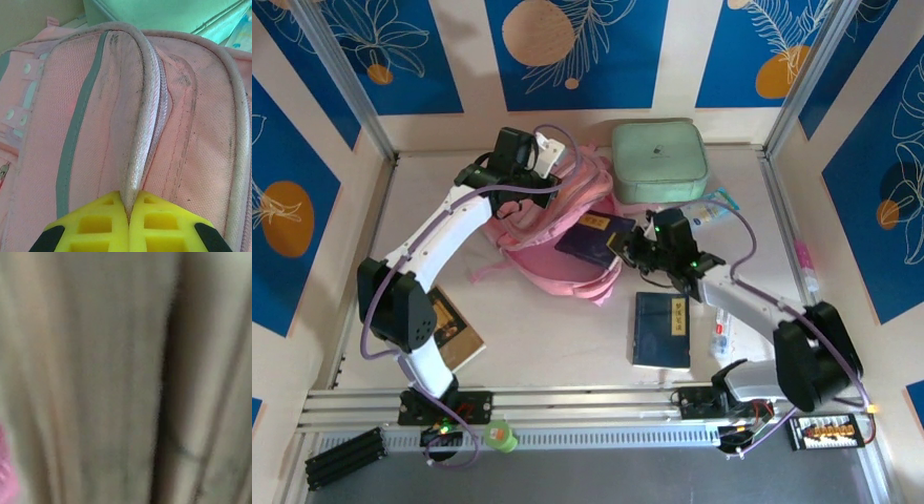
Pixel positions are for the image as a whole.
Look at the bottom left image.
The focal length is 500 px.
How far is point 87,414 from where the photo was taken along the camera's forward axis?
4.9 cm

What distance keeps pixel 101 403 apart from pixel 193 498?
0.044ft

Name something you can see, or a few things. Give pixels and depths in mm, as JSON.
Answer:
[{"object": "book", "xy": [235, 450], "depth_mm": 50}]

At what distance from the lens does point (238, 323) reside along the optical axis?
48 millimetres

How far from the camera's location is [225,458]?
50 millimetres

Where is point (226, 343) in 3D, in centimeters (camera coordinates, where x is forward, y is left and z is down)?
(4.8, -1.0, -0.3)

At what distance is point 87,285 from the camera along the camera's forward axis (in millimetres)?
48

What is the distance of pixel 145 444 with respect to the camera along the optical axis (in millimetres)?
51

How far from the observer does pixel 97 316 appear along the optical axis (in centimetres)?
4.8

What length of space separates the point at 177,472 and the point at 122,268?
21 millimetres

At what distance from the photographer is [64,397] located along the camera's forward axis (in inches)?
1.93

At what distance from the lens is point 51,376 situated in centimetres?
4.9

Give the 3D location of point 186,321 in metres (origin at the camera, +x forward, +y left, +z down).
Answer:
(0.051, -0.006, -0.006)
